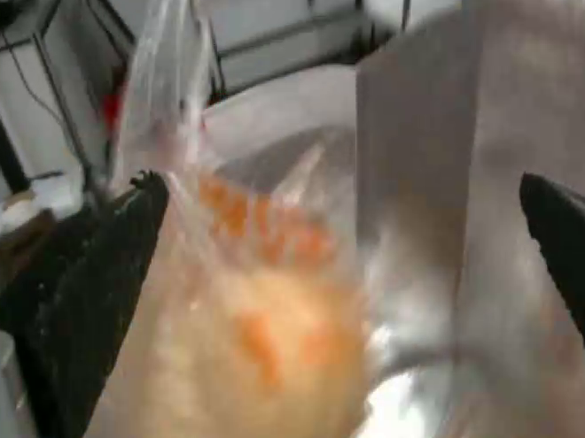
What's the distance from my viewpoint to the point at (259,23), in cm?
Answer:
284.4
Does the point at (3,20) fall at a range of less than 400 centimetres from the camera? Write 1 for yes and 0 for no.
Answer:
1
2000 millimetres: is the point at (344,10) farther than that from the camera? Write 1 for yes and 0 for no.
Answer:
1
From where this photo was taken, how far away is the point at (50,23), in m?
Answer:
1.724
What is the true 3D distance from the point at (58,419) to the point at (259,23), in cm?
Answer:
294.8
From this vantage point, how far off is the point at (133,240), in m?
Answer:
0.105
